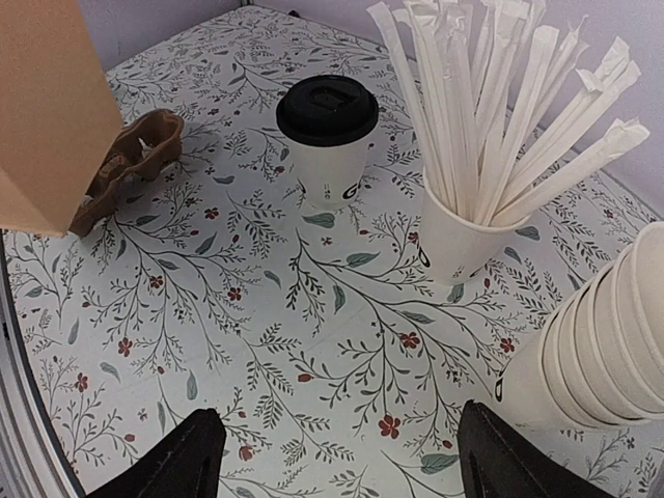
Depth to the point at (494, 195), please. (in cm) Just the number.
24
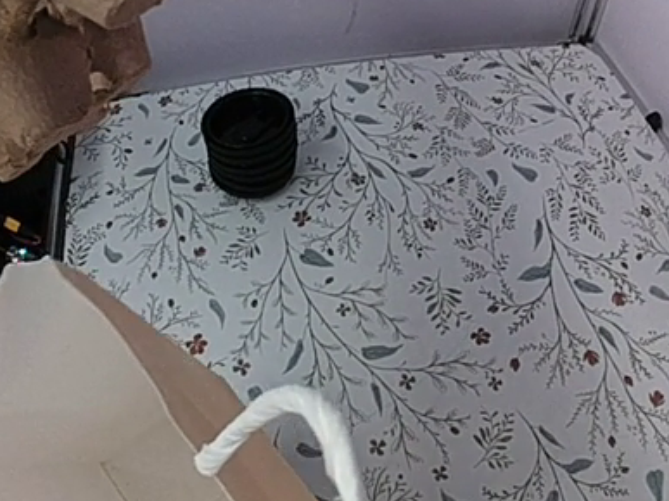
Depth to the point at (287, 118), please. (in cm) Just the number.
54
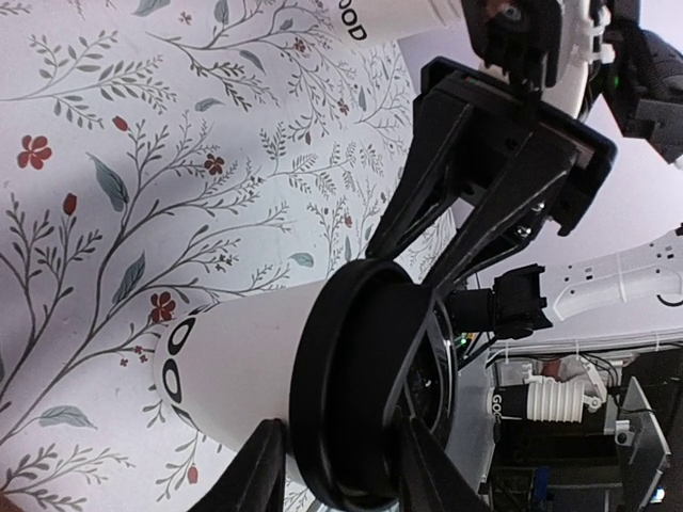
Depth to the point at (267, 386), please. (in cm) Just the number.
10
